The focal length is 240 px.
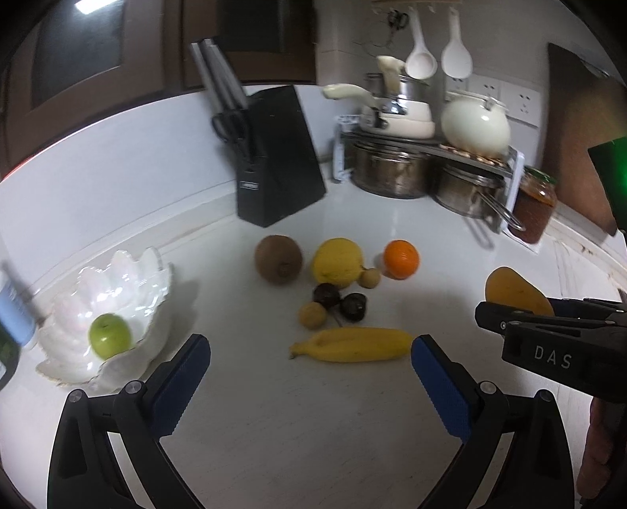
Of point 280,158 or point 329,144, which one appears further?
point 329,144

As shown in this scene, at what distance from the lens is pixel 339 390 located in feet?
0.571

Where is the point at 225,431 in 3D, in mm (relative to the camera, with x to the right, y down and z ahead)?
(-67, 135, 142)

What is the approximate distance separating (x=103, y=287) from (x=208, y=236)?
19.9cm

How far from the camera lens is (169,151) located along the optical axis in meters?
0.328

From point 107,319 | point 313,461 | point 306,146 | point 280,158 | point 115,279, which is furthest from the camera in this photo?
point 306,146

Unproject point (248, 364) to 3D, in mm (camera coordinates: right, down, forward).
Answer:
(-58, 97, 196)

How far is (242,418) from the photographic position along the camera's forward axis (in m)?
0.153

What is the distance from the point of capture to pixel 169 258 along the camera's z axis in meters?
0.341

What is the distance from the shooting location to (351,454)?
5.03 inches

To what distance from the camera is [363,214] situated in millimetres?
435

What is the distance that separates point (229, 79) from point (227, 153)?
6.86 inches

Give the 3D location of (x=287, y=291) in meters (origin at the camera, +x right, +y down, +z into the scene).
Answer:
(-0.029, 0.042, 0.274)

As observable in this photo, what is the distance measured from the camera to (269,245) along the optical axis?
10.63 inches

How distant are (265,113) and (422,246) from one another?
0.304m

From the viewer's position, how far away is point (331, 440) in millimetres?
139

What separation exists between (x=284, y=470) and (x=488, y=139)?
55.7cm

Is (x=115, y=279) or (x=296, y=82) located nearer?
(x=115, y=279)

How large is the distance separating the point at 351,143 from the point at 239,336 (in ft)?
1.570

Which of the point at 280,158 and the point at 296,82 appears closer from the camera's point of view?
the point at 280,158

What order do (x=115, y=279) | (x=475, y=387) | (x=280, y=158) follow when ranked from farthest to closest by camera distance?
(x=280, y=158) > (x=115, y=279) > (x=475, y=387)

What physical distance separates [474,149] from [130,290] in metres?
0.611

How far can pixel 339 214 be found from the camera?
1.438 feet
